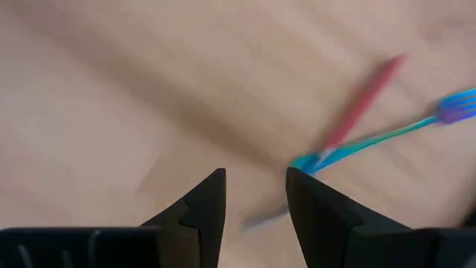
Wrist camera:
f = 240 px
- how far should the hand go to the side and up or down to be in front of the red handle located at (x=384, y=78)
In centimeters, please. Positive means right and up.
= (11.8, 2.9)
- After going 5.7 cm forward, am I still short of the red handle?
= Yes
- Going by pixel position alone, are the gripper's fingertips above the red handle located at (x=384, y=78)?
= No
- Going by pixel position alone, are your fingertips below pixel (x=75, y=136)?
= Yes
